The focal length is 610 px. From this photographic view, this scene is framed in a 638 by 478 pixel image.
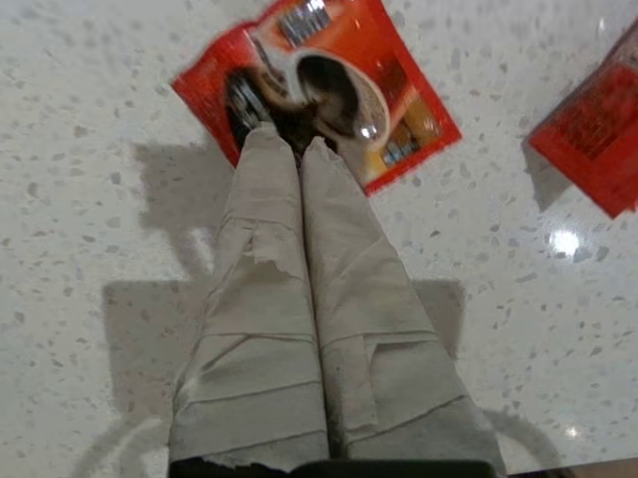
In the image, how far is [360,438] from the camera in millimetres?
77

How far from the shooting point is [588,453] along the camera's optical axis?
22.0cm

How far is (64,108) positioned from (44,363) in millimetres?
87

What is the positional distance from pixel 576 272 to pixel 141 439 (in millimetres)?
149

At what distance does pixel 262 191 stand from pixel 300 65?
0.199ft

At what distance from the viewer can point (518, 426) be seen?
8.40 inches

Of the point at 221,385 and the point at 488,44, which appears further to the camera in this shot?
the point at 488,44

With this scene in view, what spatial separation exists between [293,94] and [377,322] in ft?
0.284

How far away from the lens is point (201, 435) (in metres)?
0.075

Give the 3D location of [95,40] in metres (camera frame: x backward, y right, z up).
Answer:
(-0.153, -0.060, 0.053)

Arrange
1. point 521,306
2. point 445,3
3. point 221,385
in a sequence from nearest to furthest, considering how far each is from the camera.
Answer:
point 221,385, point 445,3, point 521,306

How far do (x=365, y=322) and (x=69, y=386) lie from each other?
14.4 cm

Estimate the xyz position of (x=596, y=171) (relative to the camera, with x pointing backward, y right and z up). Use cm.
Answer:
(-15.5, 6.7, 1.7)

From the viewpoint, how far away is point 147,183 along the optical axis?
0.554 feet

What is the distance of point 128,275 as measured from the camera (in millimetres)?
180

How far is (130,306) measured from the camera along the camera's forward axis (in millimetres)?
184

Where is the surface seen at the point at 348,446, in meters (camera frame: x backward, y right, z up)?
(-0.076, 0.003, -0.025)

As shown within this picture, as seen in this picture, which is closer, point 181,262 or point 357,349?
point 357,349

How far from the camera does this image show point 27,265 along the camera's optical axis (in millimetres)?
177

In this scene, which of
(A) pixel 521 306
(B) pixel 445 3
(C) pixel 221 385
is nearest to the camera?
(C) pixel 221 385

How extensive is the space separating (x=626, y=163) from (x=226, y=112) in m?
0.099

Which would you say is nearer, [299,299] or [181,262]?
[299,299]

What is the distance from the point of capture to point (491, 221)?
18.2cm
